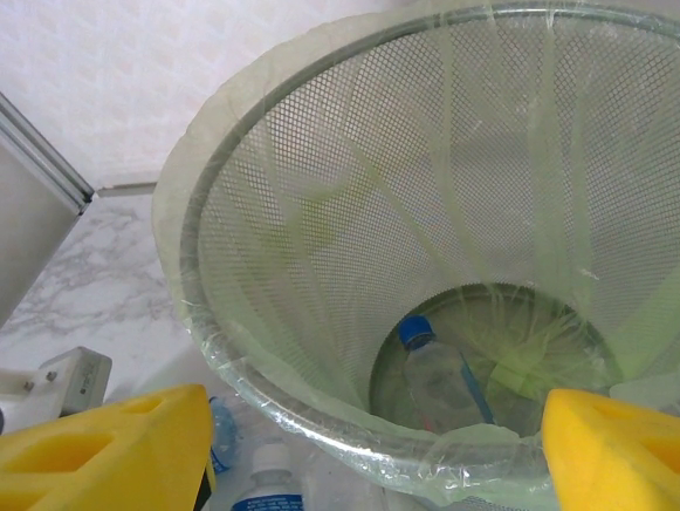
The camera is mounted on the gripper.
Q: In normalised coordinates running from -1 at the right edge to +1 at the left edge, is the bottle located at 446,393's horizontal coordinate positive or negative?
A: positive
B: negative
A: B
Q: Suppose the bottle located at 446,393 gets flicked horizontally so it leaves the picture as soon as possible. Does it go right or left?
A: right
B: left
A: A
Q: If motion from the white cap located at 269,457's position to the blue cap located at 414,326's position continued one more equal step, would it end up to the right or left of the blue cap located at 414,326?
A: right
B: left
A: A
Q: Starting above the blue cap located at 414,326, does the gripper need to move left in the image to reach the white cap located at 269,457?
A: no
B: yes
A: B
